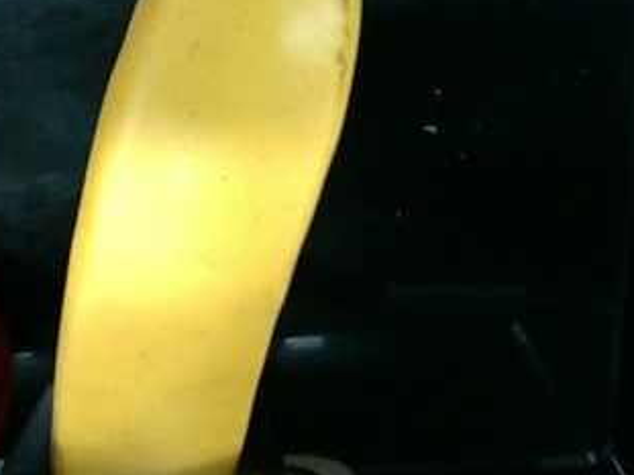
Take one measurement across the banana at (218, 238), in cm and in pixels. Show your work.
True span ≈ 3.1 cm
Opposite edges: (81, 203), (296, 258)
Span in pixels = √((296 − 81)² + (258 − 203)²) = 222 px
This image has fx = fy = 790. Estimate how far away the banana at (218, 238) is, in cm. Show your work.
Distance from the camera = focal length × true span / span in pixels = 790 × 3.1 / 222 = 11.0 cm
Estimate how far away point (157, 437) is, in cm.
11.7
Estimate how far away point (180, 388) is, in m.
0.115
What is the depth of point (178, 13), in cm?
10.4
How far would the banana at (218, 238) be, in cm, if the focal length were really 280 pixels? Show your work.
Distance from the camera = focal length × true span / span in pixels = 280 × 3.1 / 222 = 3.9 cm
